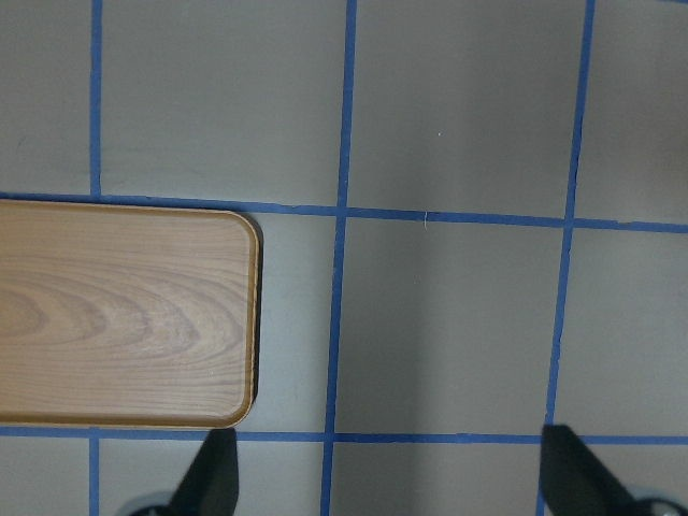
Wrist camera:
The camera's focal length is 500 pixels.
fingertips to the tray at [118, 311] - 16.5 in.
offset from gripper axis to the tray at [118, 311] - Left by 9.5 in, then down by 1.2 in.
